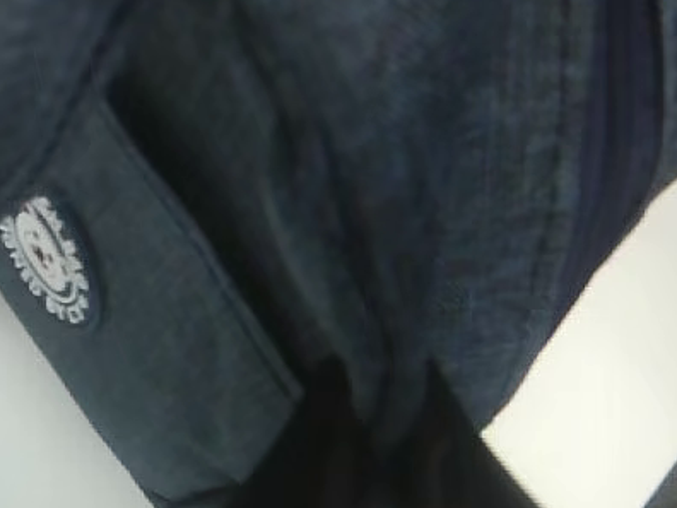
shallower of point (x=551, y=452) and point (x=438, y=502): Point (x=438, y=502)
estimated depth of point (x=33, y=418): 22.4 centimetres
line length point (x=12, y=442) to point (x=438, y=502): 16.9 centimetres
point (x=628, y=425) observed depth: 26.5 centimetres
